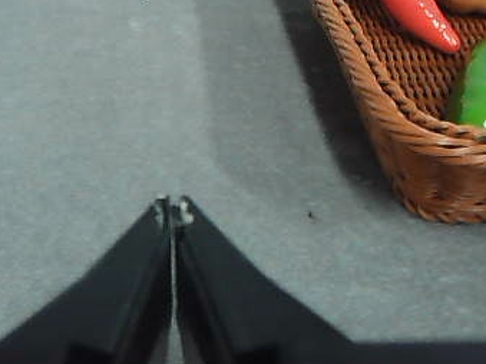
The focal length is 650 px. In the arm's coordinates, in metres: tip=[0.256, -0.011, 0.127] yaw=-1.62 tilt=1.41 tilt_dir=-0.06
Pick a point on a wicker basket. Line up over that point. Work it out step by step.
Wicker basket: at (449, 158)
Where the gripper would land: below the picture
Gap right in the picture: about 0.106 m
Gap up in the picture: about 0.099 m
Picture right, in the arm's axes = (cos(yaw), sin(yaw)) = (cos(-1.62), sin(-1.62)) = (-0.049, -0.999)
Picture up, in the arm's axes = (-sin(yaw), cos(yaw)) = (0.999, -0.049)
Move = gap right * picture right + gap up * picture up = 0.106 * (-0.049, -0.999) + 0.099 * (0.999, -0.049) = (0.094, -0.111) m
New position = tip + move = (0.256, -0.011) + (0.094, -0.111) = (0.350, -0.122) m
Length of the move = sqrt(0.094^2 + (-0.111)^2) = 0.145 m
Already lined up (within 0.02 m)? 0.145 >= 0.02, so no
